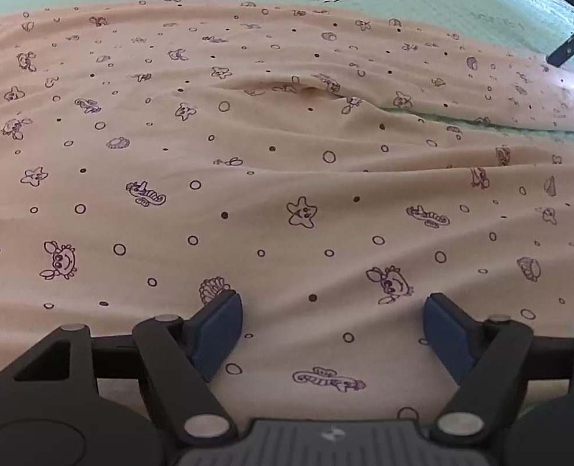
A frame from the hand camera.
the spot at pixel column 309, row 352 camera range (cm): 13.8
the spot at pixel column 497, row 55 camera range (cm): 37.4
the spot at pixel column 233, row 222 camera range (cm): 17.5
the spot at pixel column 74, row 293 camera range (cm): 14.1
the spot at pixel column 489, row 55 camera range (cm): 37.0
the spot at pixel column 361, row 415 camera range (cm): 12.4
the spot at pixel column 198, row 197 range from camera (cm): 18.1
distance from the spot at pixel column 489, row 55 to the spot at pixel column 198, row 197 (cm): 34.4
